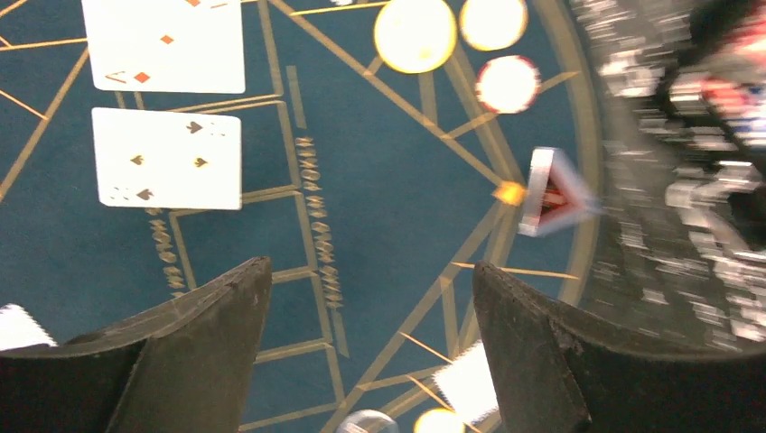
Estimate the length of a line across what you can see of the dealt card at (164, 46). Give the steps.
Physical size ≈ 9.0 cm
Edges: (88, 46), (243, 46)
Apparent size = 243 - 88 = 155 px
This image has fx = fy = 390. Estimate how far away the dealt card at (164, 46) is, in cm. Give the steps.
Depth = focal length * physical size / apparent size = 390 * 9.0 / 155 = 22.6 cm
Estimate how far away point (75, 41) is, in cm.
22.9
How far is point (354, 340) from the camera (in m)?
0.312
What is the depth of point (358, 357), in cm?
31.6
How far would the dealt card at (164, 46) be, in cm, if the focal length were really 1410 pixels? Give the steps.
Depth = focal length * physical size / apparent size = 1410 * 9.0 / 155 = 81.9 cm
